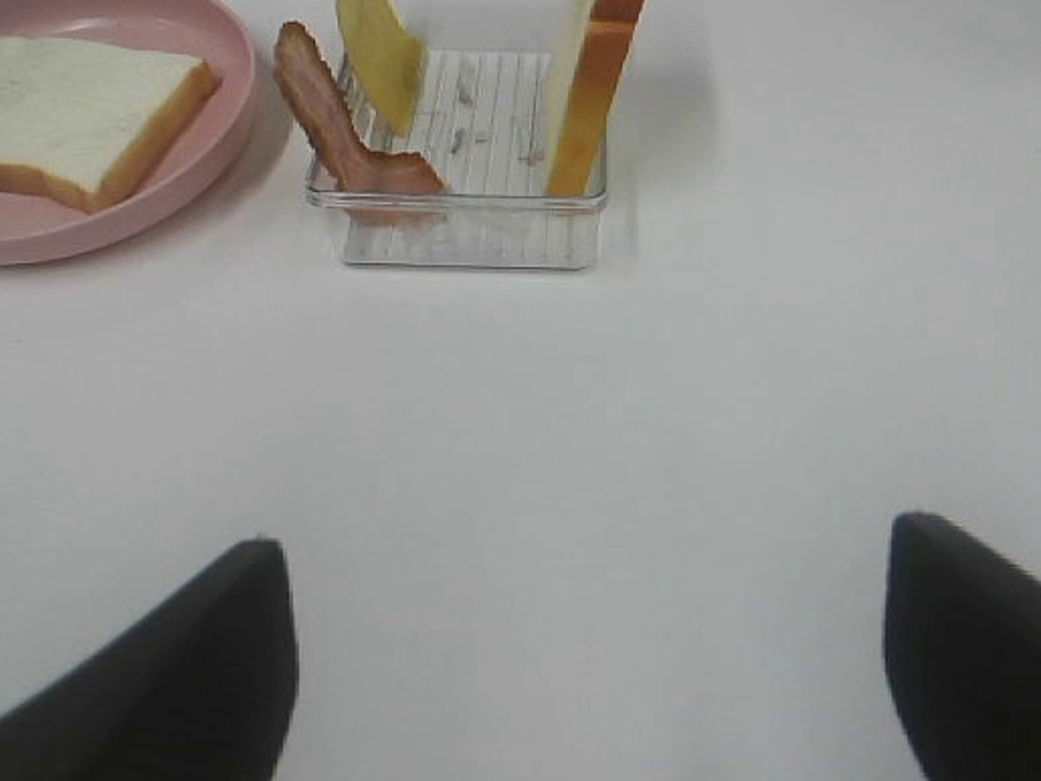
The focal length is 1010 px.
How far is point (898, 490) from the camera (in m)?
0.398
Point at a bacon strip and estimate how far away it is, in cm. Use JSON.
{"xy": [312, 92], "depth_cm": 43.9}
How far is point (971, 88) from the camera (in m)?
0.562
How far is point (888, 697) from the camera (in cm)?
34.5
